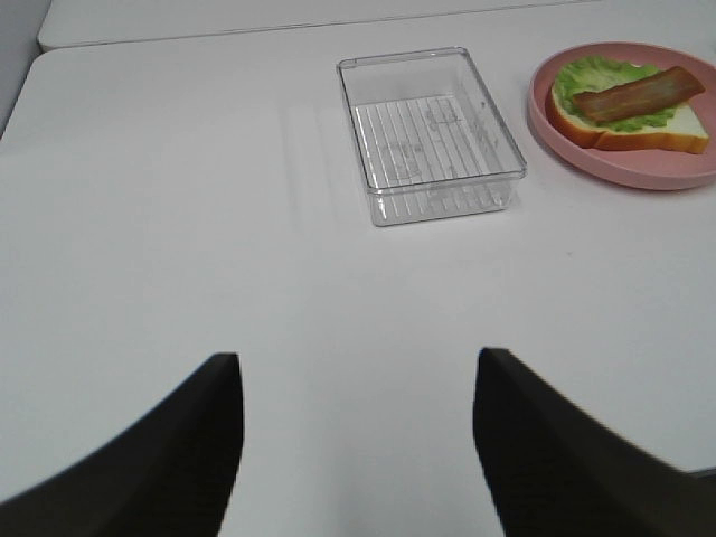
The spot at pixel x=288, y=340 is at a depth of 405mm.
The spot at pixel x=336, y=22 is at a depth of 694mm.
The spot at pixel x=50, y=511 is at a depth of 64mm.
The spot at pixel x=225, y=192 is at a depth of 504mm.
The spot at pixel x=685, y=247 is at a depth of 457mm.
